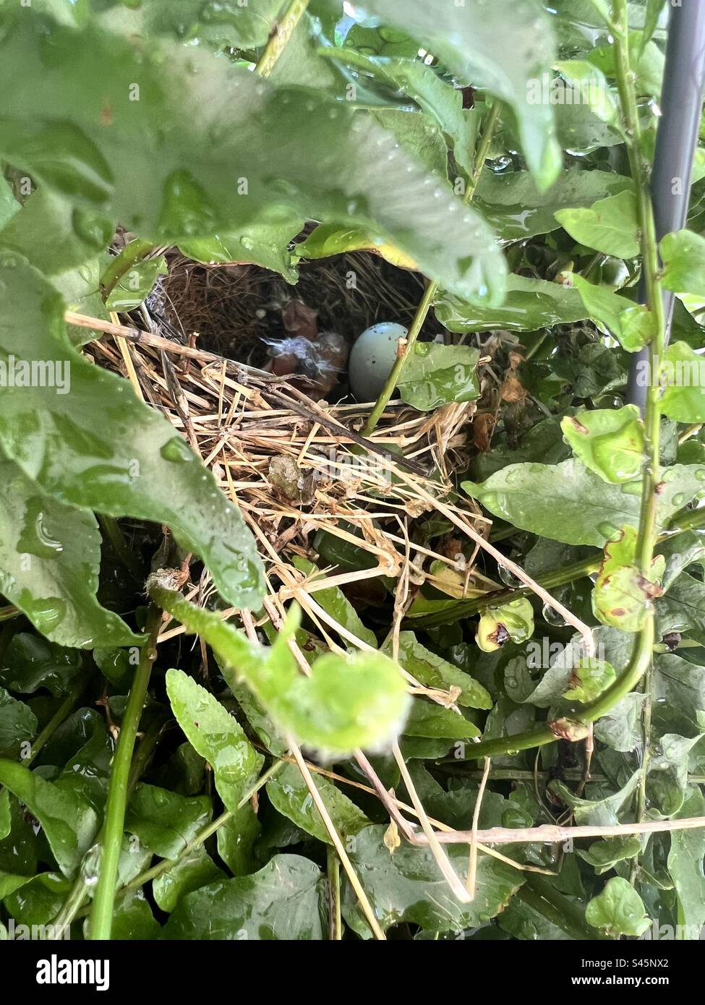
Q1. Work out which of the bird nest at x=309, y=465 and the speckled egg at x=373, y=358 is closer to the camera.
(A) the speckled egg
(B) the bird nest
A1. B

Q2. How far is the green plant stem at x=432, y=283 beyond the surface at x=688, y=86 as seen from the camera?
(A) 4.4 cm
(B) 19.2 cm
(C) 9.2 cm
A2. A

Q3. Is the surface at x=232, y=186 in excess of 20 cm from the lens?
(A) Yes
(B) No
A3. B

